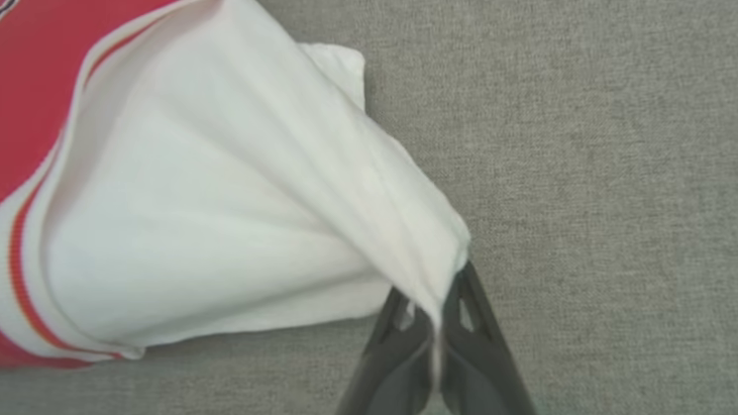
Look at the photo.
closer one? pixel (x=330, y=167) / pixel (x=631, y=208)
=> pixel (x=330, y=167)
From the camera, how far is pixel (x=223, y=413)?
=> 156 mm
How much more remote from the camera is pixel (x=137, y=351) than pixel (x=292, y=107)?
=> 34 mm
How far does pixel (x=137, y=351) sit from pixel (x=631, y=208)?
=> 159 mm
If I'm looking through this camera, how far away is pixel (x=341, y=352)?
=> 152 mm
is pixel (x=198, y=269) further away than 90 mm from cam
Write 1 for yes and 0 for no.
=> 1
